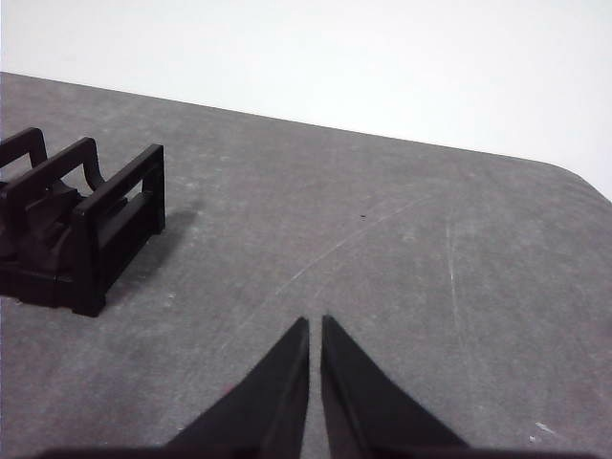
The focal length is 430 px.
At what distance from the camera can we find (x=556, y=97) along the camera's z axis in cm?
68.8

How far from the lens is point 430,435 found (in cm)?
6.8

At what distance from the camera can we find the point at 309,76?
0.68 meters

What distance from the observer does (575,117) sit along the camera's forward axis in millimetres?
702

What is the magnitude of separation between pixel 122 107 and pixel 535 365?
607 mm

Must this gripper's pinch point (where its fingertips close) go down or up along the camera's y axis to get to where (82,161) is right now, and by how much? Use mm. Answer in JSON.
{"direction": "up", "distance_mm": 81}

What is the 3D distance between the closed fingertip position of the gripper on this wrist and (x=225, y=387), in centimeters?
15.6

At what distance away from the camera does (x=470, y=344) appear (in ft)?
1.05

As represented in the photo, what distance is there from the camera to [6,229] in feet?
0.85

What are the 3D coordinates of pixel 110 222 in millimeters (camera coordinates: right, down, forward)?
(-142, -4, 302)

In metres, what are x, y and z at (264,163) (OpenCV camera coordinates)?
(-0.063, -0.083, 0.546)

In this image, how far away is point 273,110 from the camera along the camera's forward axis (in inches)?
28.00

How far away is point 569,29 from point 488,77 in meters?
0.13

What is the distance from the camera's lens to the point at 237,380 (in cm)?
26.0

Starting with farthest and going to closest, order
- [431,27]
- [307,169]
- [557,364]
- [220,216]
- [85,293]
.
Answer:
1. [431,27]
2. [307,169]
3. [220,216]
4. [557,364]
5. [85,293]

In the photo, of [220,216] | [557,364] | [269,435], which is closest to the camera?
[269,435]

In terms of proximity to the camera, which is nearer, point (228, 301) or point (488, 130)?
point (228, 301)

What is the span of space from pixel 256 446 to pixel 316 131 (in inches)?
25.60

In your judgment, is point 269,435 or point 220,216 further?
point 220,216

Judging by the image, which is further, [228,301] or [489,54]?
[489,54]

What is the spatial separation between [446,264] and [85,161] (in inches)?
12.72

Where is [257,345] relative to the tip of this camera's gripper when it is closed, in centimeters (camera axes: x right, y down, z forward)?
(-3.8, 4.8, 16.3)

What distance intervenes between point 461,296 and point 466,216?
16.6 centimetres

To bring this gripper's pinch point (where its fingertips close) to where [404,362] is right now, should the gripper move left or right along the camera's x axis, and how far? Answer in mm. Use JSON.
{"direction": "right", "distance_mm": 61}

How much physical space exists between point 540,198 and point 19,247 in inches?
23.62

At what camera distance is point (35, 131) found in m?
0.34

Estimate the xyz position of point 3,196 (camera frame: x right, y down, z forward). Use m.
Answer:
(-0.181, -0.018, 0.253)
